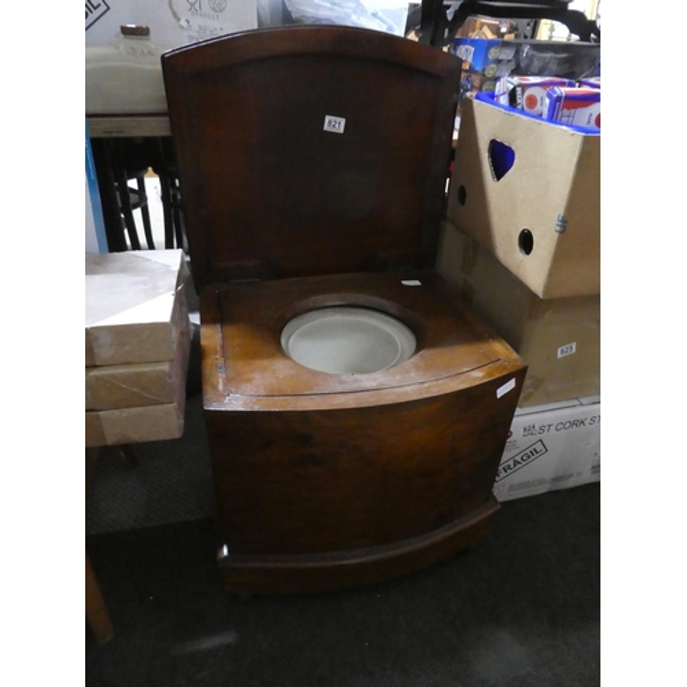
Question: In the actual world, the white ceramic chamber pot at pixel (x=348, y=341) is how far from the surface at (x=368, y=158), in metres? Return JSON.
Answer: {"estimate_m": 0.31}

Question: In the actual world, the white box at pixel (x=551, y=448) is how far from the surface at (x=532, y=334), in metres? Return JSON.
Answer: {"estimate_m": 0.26}

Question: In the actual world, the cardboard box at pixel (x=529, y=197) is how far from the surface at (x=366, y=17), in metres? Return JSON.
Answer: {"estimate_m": 0.53}

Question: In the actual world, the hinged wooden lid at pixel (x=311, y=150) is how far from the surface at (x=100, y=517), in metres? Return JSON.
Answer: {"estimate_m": 0.74}

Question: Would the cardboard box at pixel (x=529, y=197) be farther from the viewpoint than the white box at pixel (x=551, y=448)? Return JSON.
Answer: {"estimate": false}

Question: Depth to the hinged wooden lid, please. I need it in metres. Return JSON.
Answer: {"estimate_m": 1.22}

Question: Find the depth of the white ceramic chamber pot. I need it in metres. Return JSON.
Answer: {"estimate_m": 1.26}

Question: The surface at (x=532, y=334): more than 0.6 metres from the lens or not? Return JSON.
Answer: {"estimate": true}

